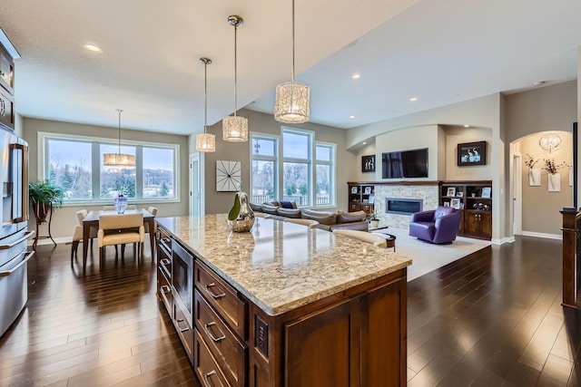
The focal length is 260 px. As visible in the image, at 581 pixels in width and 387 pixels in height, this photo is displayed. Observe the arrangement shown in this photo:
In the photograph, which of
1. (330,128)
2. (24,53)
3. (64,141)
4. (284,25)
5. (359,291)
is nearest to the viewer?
(359,291)

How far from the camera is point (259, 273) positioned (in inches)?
45.3

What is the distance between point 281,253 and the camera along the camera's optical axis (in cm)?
150

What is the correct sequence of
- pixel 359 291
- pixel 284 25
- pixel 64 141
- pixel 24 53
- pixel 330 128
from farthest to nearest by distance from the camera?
pixel 330 128 → pixel 64 141 → pixel 24 53 → pixel 284 25 → pixel 359 291

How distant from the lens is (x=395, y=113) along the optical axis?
7.49 metres

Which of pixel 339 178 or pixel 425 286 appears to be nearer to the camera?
pixel 425 286

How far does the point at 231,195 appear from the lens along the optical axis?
686 cm

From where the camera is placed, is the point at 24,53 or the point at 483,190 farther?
the point at 483,190

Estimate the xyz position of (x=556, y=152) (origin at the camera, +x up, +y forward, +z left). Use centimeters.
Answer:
(100, 625, -649)

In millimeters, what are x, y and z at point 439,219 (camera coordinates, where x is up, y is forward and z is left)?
(-556, 5406, -3157)

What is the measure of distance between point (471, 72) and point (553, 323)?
4187 mm

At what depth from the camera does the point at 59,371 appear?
1808 mm

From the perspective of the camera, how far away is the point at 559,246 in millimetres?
5414

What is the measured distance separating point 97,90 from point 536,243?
29.8 ft

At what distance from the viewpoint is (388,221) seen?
321 inches

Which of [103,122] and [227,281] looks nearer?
[227,281]

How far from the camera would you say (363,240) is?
193 cm

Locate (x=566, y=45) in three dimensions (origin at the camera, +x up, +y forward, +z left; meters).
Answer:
(2.20, 3.80, -4.09)

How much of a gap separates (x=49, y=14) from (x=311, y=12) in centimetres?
218

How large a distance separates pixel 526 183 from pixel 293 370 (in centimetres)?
863

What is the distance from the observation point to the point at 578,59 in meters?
3.69

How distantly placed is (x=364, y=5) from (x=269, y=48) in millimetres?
1030

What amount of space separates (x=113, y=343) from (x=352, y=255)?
2.13 metres
